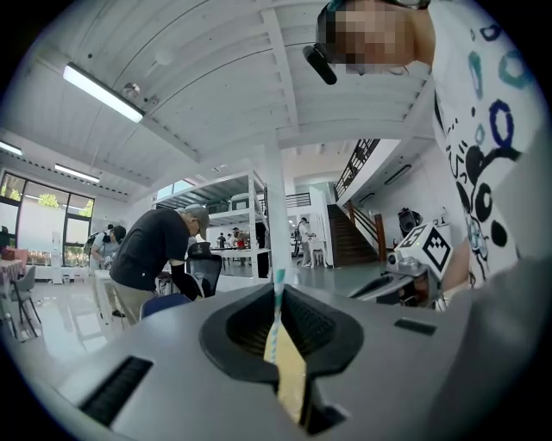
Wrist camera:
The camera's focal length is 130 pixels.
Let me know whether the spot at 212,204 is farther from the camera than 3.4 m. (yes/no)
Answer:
no
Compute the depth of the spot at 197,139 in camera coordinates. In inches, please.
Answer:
approx. 76.0 in
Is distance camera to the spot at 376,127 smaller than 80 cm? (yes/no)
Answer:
no
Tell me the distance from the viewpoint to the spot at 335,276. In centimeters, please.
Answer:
approx. 258.4 cm
